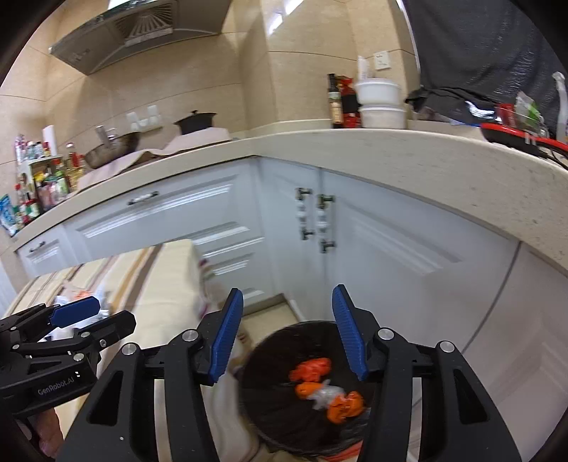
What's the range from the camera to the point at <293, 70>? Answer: 68.0 cm
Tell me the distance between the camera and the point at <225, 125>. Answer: 110.5 cm
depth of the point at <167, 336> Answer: 21.1 cm
